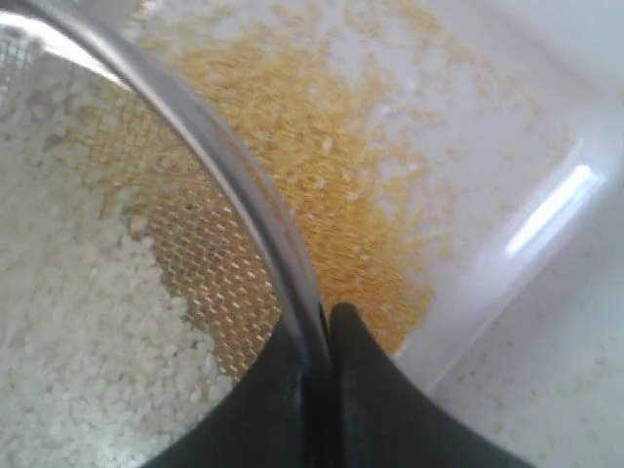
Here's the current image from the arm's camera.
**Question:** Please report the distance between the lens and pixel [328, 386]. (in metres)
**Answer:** Close to 0.096 metres.

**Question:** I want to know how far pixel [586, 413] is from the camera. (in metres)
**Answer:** Roughly 0.189 metres from the viewpoint.

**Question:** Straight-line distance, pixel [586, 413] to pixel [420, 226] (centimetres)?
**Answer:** 10.1 centimetres or so.

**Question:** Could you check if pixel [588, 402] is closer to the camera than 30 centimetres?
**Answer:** Yes.

